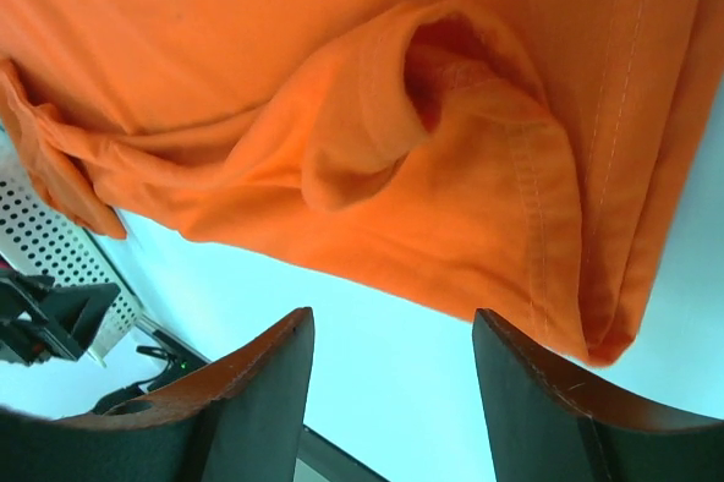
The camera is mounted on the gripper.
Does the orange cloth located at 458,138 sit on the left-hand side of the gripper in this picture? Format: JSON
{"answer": false}
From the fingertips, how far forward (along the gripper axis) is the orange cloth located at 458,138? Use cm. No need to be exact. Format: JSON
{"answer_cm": 5}
